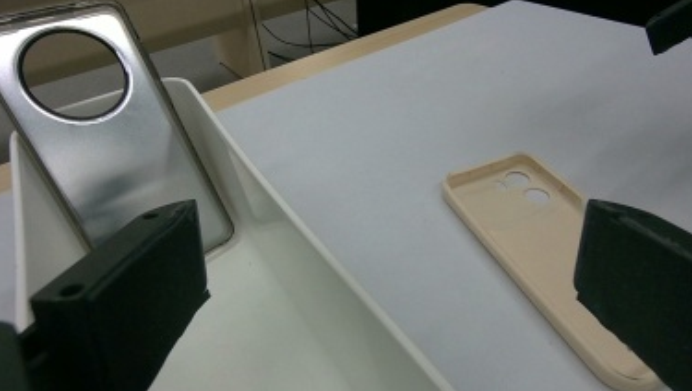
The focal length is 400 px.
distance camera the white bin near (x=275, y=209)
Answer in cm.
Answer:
16.9 cm
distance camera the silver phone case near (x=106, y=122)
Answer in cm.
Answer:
24.0 cm
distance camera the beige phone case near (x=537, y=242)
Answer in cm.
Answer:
25.8 cm
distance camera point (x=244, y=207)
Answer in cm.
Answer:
25.6 cm
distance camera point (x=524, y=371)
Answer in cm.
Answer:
19.8 cm
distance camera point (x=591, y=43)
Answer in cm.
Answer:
47.6 cm
